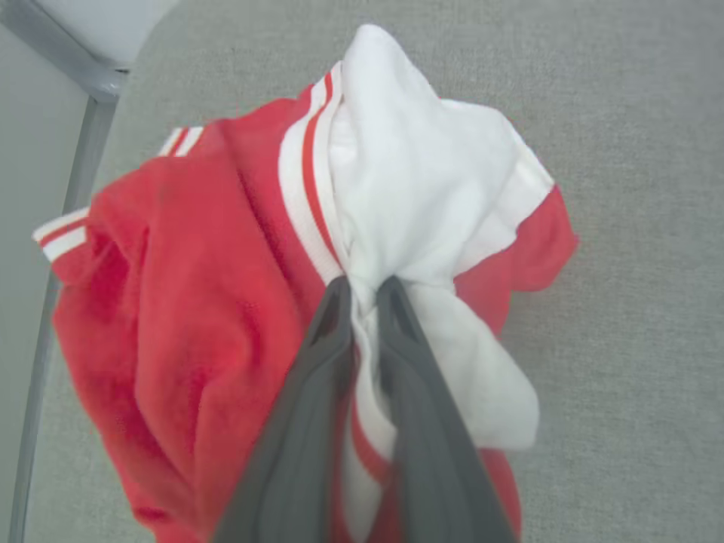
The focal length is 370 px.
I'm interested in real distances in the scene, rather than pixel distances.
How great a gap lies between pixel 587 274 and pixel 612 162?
0.198 feet

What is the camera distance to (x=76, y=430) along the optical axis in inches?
8.33

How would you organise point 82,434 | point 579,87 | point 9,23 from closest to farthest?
point 579,87 → point 82,434 → point 9,23

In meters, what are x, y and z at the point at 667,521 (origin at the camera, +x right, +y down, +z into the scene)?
(0.131, 0.109, 0.149)

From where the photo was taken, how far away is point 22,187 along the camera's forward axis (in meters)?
0.50

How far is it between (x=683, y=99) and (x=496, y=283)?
0.514ft

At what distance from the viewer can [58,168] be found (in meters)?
0.55

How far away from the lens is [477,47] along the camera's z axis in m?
0.20

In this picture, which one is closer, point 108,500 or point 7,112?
point 108,500

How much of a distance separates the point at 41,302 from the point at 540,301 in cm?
67.1

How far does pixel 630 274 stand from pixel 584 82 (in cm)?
10.6

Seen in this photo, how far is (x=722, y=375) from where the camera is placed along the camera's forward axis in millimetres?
153

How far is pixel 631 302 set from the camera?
0.16 meters

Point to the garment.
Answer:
(200,302)

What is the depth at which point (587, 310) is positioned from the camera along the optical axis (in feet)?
0.55

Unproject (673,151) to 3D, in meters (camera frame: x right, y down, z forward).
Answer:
(0.158, -0.061, 0.174)

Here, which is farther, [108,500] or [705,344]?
[108,500]

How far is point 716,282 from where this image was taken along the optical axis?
159mm
